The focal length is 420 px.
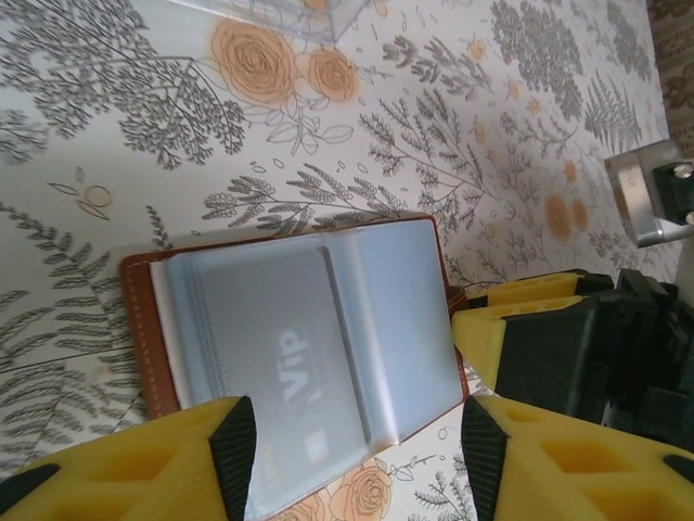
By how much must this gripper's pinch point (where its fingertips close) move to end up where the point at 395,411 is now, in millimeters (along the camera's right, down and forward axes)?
(18, 33, 94)

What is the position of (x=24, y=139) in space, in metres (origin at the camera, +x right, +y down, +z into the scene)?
(-0.101, -0.038, 0.129)

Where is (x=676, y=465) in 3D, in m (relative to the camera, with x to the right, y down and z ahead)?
(0.048, 0.030, 0.062)

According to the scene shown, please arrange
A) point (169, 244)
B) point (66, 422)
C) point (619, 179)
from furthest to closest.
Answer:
point (619, 179) > point (169, 244) > point (66, 422)

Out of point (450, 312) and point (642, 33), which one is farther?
point (642, 33)

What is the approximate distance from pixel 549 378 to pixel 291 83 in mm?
174

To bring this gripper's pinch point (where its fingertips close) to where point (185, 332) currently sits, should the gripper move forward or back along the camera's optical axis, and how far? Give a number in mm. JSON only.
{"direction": "forward", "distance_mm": 48}

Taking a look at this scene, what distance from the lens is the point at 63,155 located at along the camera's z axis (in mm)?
135

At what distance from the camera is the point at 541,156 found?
0.332m

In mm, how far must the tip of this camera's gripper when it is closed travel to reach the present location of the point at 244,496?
29

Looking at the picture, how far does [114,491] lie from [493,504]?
2.48 inches

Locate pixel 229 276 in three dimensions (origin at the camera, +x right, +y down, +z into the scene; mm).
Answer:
(-44, 5, 152)

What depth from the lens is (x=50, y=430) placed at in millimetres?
123

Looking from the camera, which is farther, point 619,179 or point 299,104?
point 299,104

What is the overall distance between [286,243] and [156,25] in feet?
0.316

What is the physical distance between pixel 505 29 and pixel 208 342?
32.3 centimetres

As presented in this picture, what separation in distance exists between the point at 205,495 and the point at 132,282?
9.1 centimetres

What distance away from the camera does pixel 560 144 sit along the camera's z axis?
0.355m

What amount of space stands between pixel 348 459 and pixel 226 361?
0.220 feet

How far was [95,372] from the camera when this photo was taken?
0.433 ft

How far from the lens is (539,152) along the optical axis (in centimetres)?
33.1

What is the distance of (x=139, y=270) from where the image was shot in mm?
139

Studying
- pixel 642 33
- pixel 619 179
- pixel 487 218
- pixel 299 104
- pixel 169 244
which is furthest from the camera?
pixel 642 33

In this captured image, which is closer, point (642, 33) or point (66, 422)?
point (66, 422)

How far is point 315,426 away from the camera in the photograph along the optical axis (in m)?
0.164

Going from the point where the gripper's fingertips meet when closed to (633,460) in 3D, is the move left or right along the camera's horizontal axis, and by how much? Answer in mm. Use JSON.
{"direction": "right", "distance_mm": 41}

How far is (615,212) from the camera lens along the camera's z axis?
41.0 centimetres
